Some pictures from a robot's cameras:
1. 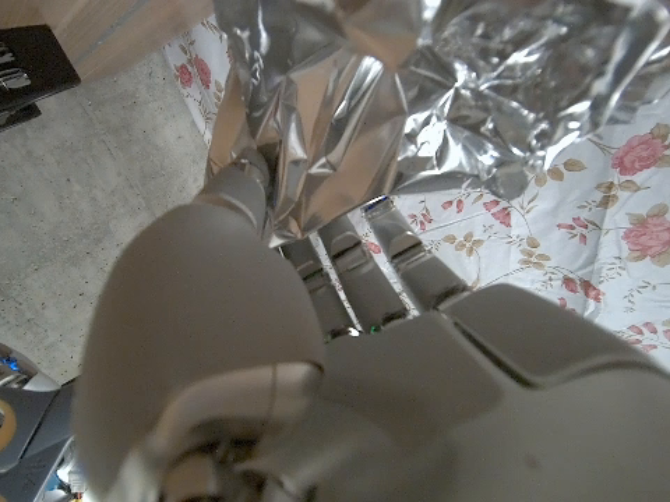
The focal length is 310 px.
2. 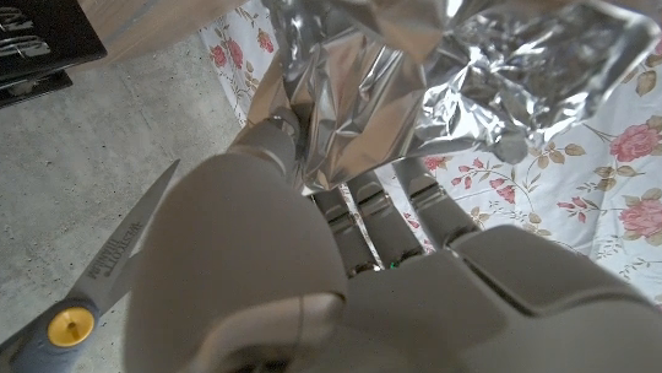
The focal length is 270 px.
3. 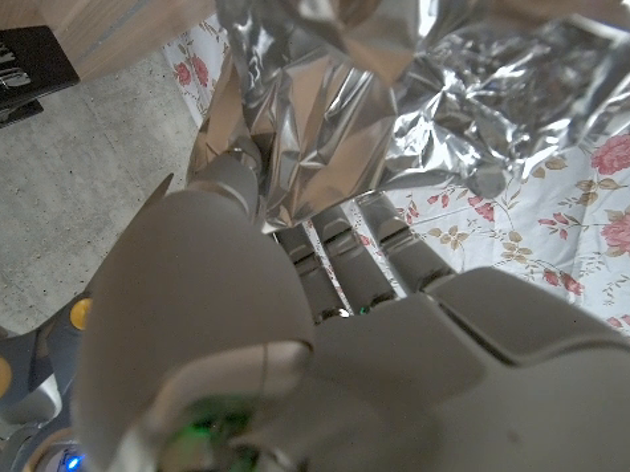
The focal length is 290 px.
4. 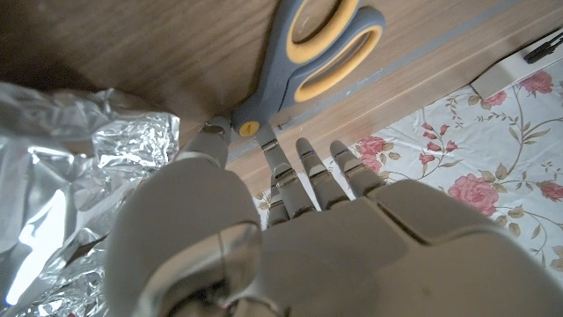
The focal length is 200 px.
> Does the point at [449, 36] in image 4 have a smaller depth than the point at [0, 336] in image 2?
Yes.
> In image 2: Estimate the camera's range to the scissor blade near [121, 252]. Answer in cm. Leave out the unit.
14.6
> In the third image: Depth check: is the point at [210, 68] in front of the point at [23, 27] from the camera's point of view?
No.
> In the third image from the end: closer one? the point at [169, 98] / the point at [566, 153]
point at [566, 153]
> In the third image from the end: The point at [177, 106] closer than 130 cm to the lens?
Yes.
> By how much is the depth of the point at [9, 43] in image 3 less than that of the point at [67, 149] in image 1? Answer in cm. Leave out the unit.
42.6
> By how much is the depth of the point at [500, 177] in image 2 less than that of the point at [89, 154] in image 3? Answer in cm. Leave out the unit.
19.7
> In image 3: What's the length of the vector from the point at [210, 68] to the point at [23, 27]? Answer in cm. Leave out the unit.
48.9
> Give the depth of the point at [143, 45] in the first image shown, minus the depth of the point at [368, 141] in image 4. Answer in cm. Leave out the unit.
10.1
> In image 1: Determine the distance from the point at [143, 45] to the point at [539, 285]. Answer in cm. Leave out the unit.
84.8
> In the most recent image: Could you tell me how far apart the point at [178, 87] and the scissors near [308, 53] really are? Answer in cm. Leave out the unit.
7.5
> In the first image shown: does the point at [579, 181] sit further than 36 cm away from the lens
Yes.
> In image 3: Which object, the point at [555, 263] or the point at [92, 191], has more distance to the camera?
point at [92, 191]
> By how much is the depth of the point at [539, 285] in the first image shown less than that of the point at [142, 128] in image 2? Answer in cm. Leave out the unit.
12.3
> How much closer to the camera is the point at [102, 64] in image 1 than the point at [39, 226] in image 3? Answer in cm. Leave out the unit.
9.4
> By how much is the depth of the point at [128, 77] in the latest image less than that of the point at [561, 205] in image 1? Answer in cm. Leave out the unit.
44.0
